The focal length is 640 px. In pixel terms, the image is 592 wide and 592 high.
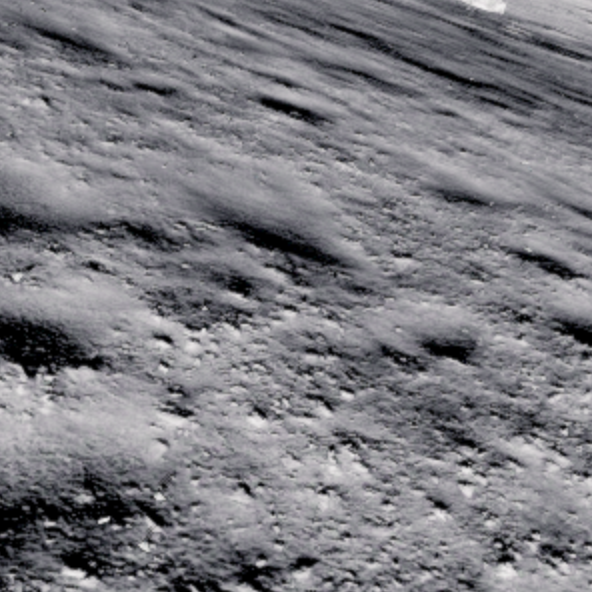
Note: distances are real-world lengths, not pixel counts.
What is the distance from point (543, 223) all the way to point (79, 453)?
5.10m

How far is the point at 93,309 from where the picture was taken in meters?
3.26

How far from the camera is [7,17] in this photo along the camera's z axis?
7166 mm

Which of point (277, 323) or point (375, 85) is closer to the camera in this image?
point (277, 323)

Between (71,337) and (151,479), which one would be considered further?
(71,337)

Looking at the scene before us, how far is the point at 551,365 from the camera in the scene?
13.0 feet

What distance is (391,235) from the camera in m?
5.01

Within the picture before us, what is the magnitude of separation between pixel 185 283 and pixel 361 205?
2147mm

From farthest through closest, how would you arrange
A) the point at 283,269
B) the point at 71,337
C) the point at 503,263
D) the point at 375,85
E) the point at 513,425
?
the point at 375,85, the point at 503,263, the point at 283,269, the point at 513,425, the point at 71,337

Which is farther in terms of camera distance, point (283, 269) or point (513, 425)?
point (283, 269)

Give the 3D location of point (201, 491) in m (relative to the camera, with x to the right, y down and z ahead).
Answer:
(-0.37, 0.77, 2.42)

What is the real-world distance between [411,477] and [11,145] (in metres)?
3.55

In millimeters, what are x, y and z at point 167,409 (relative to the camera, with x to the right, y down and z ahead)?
(-560, 504, 2766)

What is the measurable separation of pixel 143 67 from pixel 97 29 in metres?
1.17

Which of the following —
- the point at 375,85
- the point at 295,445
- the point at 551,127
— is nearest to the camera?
the point at 295,445

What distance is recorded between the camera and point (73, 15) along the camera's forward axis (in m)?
7.93

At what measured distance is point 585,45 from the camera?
69.0 feet

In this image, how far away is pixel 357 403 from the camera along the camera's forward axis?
10.3 ft

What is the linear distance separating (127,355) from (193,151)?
9.07 ft

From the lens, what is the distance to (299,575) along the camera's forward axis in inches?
86.2

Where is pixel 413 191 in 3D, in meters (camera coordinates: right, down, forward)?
(1.07, -0.91, 5.98)

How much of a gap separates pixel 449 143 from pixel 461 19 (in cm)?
1247

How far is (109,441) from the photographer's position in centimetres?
253
